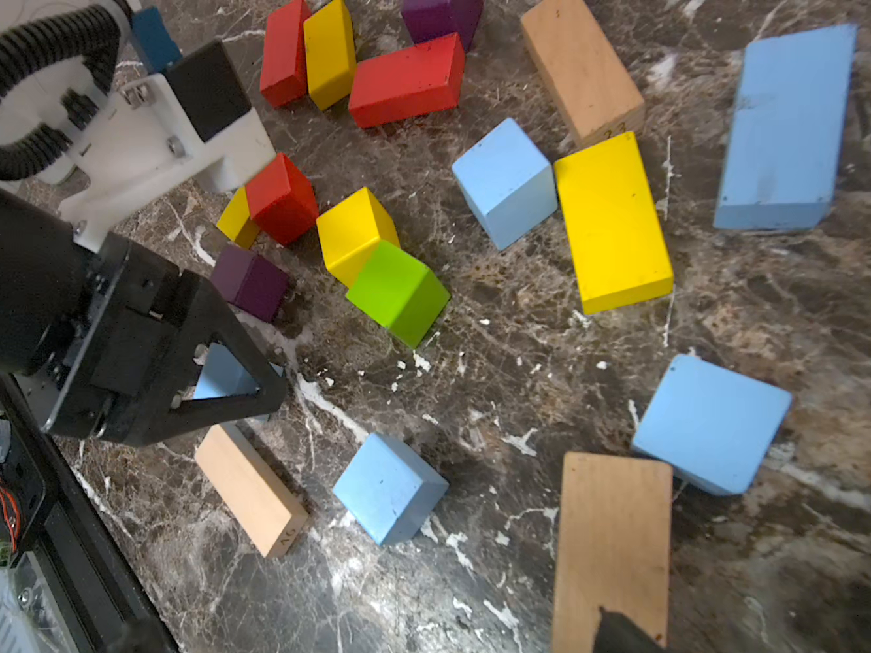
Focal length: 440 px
> Sorting the image centre and the blue cube at (713, 415) by x ascending, which comes first, the centre or the object?
the centre
> Which half of the picture (right or left) would you mask so that the long blue brick at (796, 69) stays visible?
left
